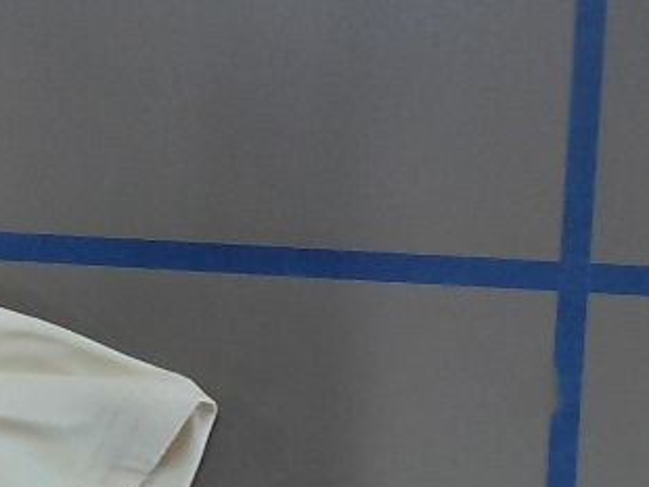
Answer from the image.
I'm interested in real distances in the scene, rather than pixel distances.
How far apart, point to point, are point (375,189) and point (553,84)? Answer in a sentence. In the real scene, point (375,189) and point (553,84) are separated by 2.7 in, point to point.
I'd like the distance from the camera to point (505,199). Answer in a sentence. The depth of point (505,199) is 12.7 in.
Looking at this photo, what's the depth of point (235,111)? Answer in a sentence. Judging by eye, point (235,111) is 13.1 in from the camera.
